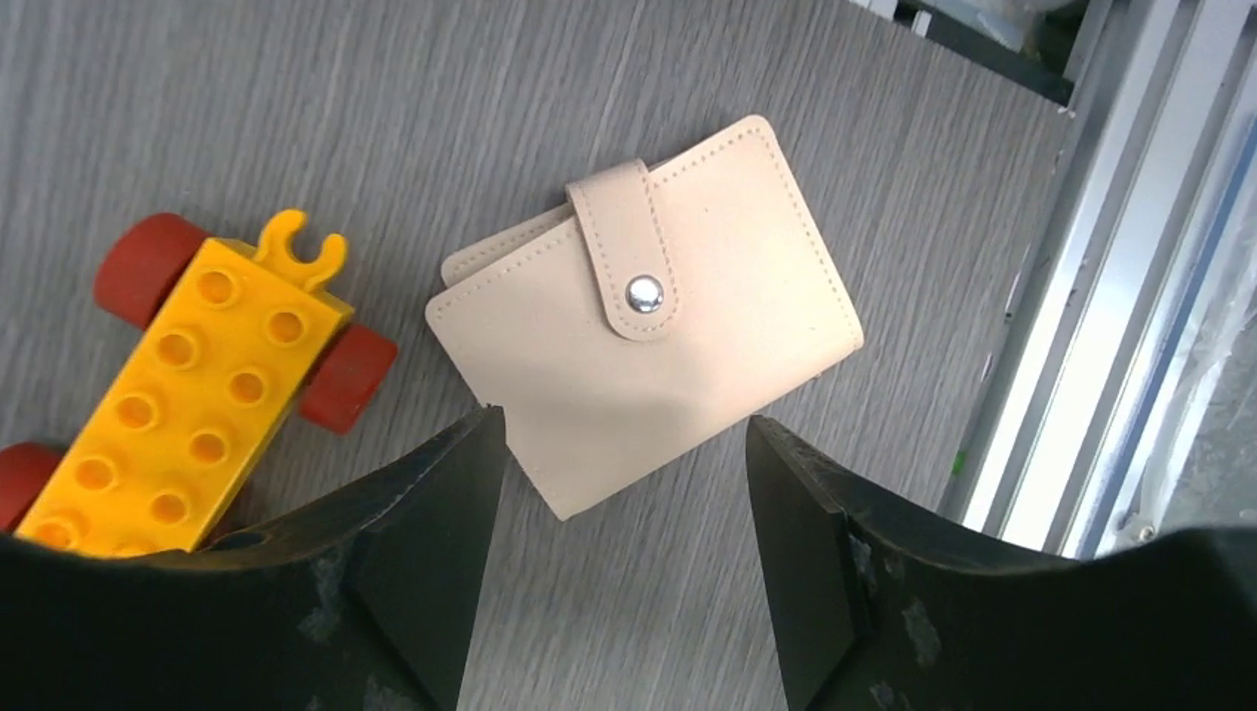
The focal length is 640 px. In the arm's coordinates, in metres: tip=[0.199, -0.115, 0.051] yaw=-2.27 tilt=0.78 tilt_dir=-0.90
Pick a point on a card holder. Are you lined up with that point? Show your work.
Card holder: at (639, 314)
Spot straight below the gripper: (600, 405)
Gap right in the picture ≈ 0.010 m
Gap up in the picture ≈ 0.025 m
Picture right, in the arm's axes = (cos(yaw), sin(yaw)) = (cos(-2.27), sin(-2.27)) = (-0.644, -0.765)
Picture up, in the arm's axes = (-sin(yaw), cos(yaw)) = (0.765, -0.644)
Move = gap right · picture right + gap up · picture up = 0.010 · (-0.644, -0.765) + 0.025 · (0.765, -0.644) = (0.013, -0.024) m
New position = tip + move = (0.199, -0.115) + (0.013, -0.024) = (0.212, -0.139) m
Length of the move = √(0.013² + (-0.024)²) = 0.027 m
Lined up (within 0.02 m)? 0.027 ≥ 0.02, so no
